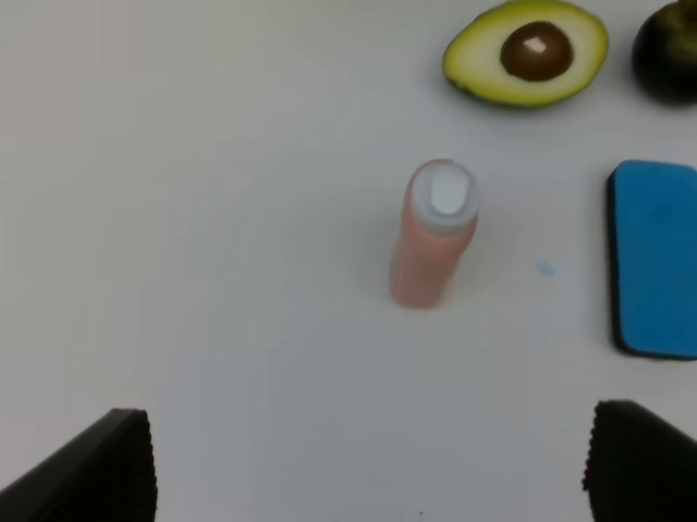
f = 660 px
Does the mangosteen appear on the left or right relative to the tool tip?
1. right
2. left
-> 1. right
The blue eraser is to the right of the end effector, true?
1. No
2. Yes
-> 2. Yes
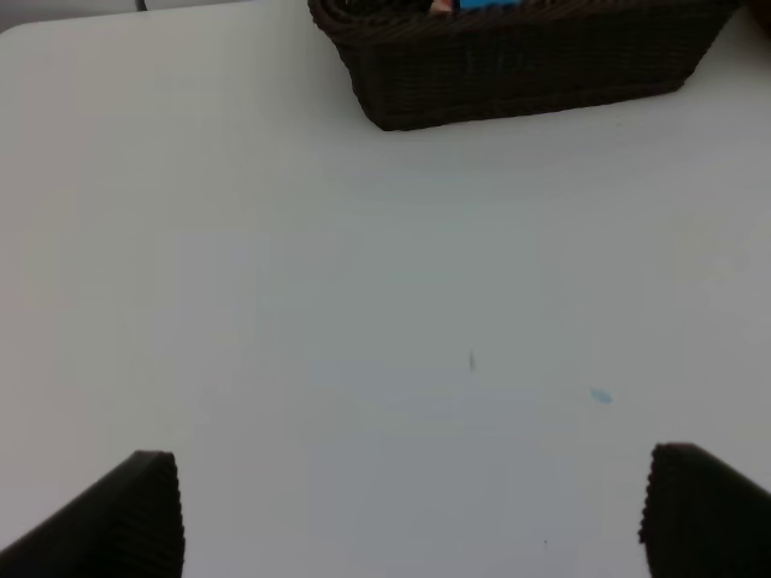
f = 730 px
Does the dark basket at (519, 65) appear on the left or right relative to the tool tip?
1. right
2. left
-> 1. right
